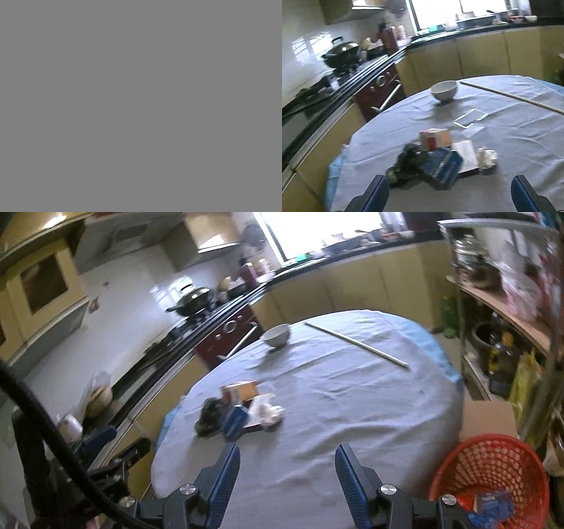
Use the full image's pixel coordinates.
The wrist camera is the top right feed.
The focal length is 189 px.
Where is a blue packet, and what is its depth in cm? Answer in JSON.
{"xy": [444, 167], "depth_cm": 37.8}
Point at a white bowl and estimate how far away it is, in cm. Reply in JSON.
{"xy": [445, 90], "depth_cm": 68.3}
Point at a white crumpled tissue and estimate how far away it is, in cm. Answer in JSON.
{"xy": [487, 157], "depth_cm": 38.8}
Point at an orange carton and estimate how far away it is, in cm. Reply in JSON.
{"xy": [435, 138], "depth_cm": 42.7}
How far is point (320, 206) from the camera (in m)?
0.44
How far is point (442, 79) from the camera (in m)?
1.64
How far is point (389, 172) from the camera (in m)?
0.41
